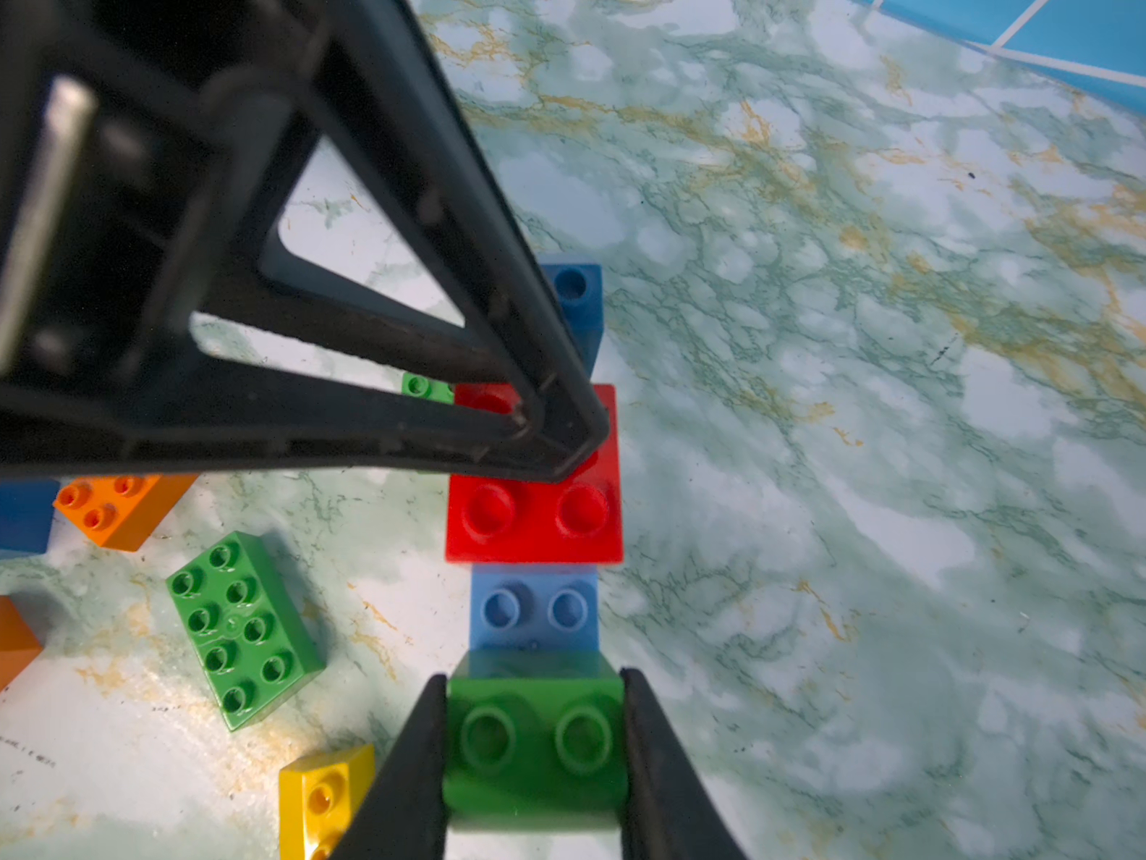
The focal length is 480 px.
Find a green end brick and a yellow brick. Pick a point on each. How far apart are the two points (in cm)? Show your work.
Green end brick: at (258, 656), depth ≈ 18.2 cm
Yellow brick: at (325, 782), depth ≈ 15.9 cm
Gap in the image plane ≈ 4.5 cm
Depth gap = 18.2 - 15.9 = 2.3 cm
Distance = sqrt(gap in the image plane^2 + depth gap^2) = sqrt(4.5^2 + 2.3^2) = 5.1 cm
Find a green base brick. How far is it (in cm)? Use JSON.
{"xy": [538, 764], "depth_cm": 8.2}
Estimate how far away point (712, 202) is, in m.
0.273
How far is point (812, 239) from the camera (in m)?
0.264
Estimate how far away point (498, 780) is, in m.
0.081
